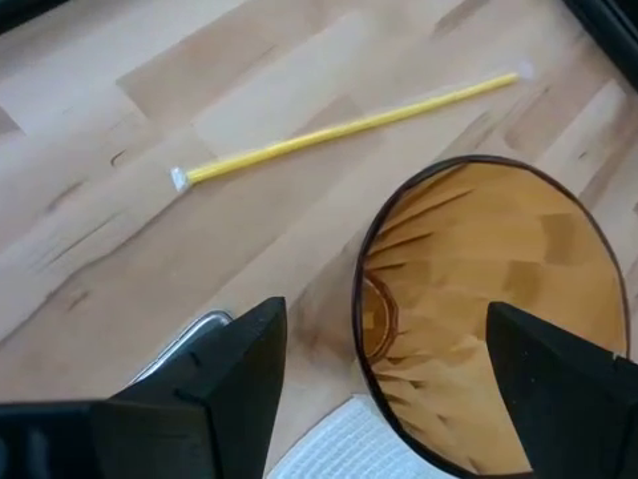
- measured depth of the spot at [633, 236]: 32.8 cm
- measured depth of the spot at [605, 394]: 6.1 cm
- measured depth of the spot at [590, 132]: 33.8 cm
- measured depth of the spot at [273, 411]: 9.4 cm
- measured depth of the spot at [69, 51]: 25.6 cm
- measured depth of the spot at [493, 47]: 33.0 cm
